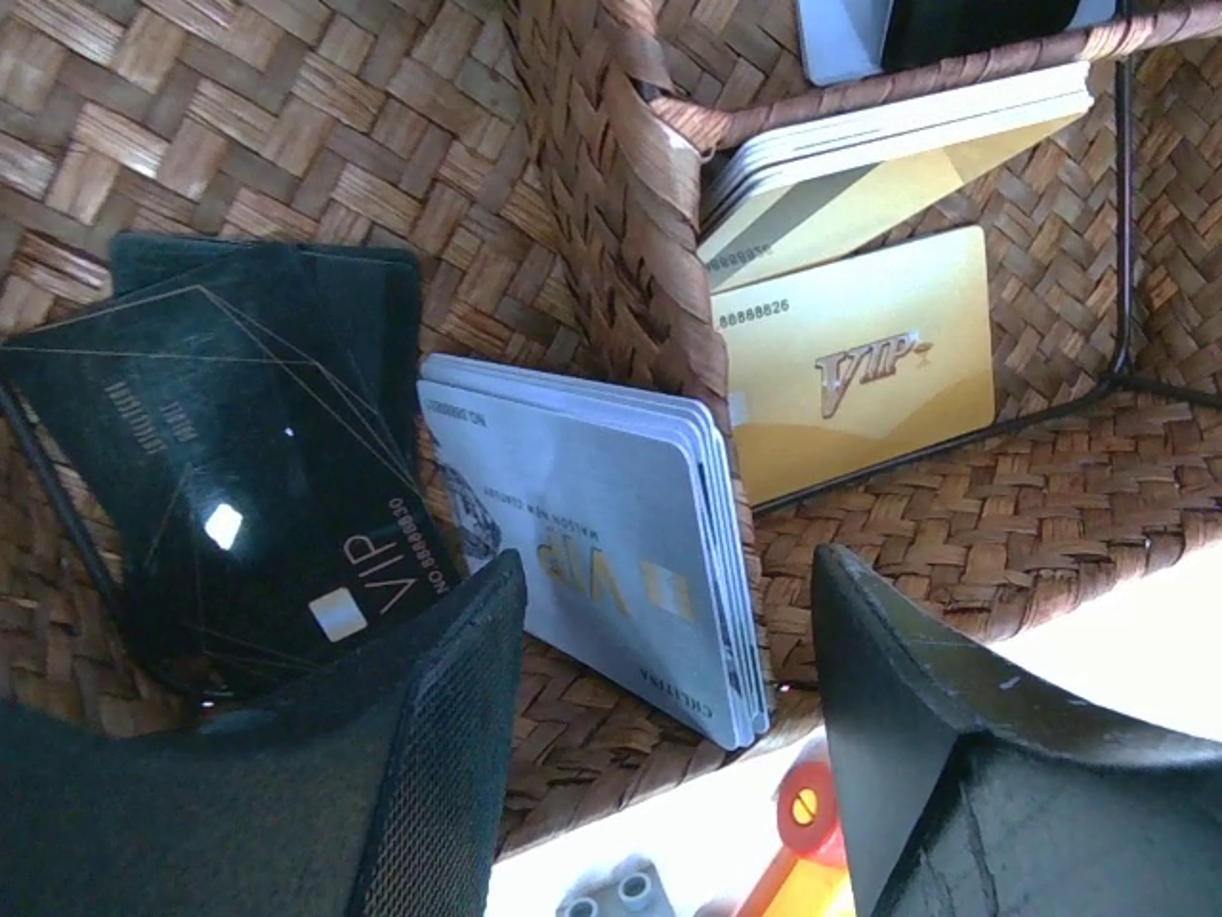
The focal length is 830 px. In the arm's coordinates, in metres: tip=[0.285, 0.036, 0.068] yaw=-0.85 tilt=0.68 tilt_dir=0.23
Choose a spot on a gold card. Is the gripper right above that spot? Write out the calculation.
Gold card: at (860, 335)
Going straight down, the gripper lands at: (674, 565)
Offset right in the picture ≈ 0.069 m
Offset up in the picture ≈ 0.032 m
Picture right, in the arm's axes = (cos(yaw), sin(yaw)) = (cos(-0.85), sin(-0.85)) = (0.660, -0.751)
Picture up, in the arm's axes = (-sin(yaw), cos(yaw)) = (0.751, 0.660)
Move = offset right · picture right + offset up · picture up = 0.069 · (0.660, -0.751) + 0.032 · (0.751, 0.660) = (0.070, -0.031) m
Goal = tip + move = (0.285, 0.036) + (0.070, -0.031) = (0.355, 0.005) m
Length of the move = √(0.070² + (-0.031)²) = 0.077 m
Lined up (within 0.02 m)? 0.077 ≥ 0.02, so no
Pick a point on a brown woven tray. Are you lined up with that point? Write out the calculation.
Brown woven tray: at (293, 119)
Going straight down, the gripper lands at: (674, 565)
Offset right in the picture ≈ -0.057 m
Offset up in the picture ≈ 0.079 m
Picture right, in the arm's axes = (cos(yaw), sin(yaw)) = (cos(-0.85), sin(-0.85)) = (0.660, -0.751)
Picture up, in the arm's axes = (-sin(yaw), cos(yaw)) = (0.751, 0.660)
Move = offset right · picture right + offset up · picture up = -0.057 · (0.660, -0.751) + 0.079 · (0.751, 0.660) = (0.022, 0.095) m
Goal = tip + move = (0.285, 0.036) + (0.022, 0.095) = (0.307, 0.131) m
Length of the move = √(0.022² + 0.095²) = 0.098 m
Lined up (within 0.02 m)? 0.098 ≥ 0.02, so no
